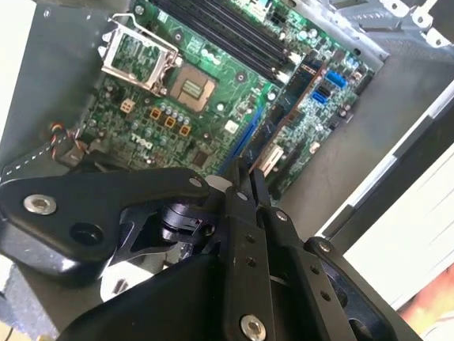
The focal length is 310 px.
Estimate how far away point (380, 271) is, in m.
0.474
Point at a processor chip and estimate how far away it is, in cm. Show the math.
Position in the image: (194, 87)
Opposite edges: (176, 78), (209, 97)
Size in pixels = √((209 − 176)² + (97 − 78)²) = 38 px
True size ≈ 4.0 cm
Distance from the camera = focal length × true size ÷ size in pixels = 310 × 4.0 ÷ 38 = 32.6 cm
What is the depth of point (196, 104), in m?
0.347
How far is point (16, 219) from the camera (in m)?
0.064
